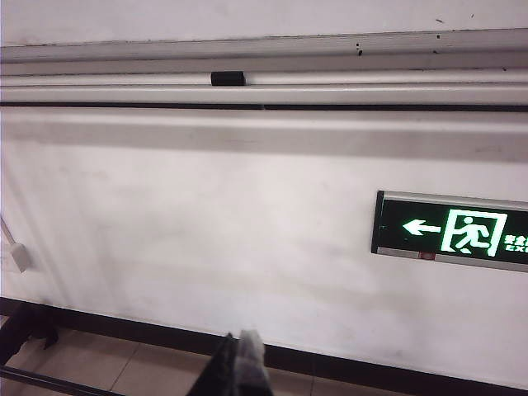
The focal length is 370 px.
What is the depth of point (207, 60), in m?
0.40
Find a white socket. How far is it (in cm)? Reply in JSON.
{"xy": [15, 258], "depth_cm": 119.7}
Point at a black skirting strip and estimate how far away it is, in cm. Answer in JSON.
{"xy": [346, 363], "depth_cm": 112.4}
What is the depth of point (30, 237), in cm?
118.1
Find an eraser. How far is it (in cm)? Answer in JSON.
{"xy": [228, 78], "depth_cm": 38.6}
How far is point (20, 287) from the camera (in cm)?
136.6
